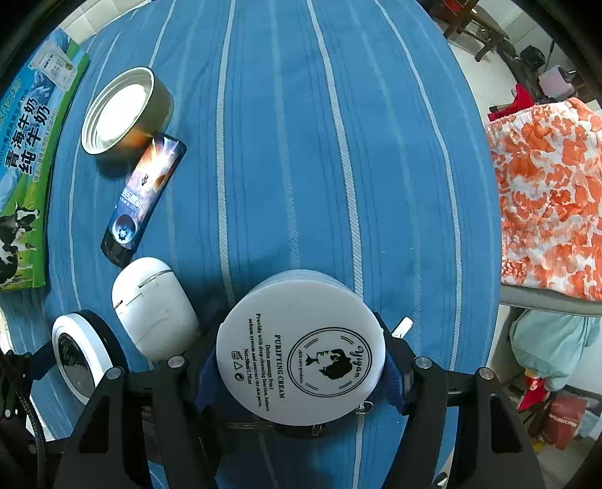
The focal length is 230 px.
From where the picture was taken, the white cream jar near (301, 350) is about 8cm away.
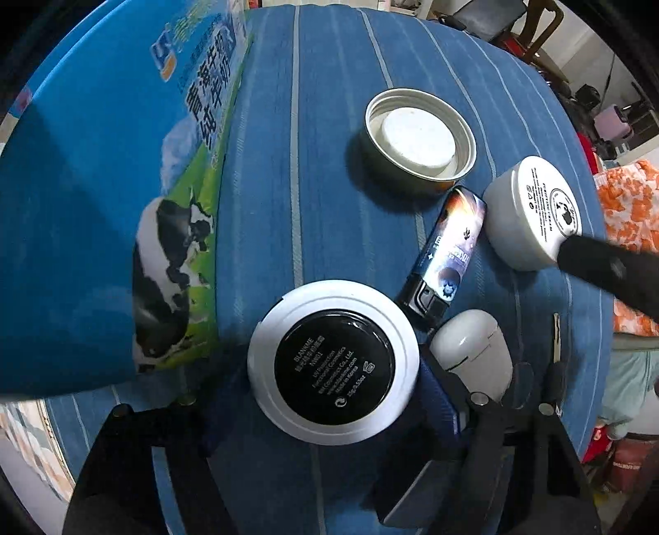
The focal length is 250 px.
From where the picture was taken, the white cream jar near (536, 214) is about 12cm away.
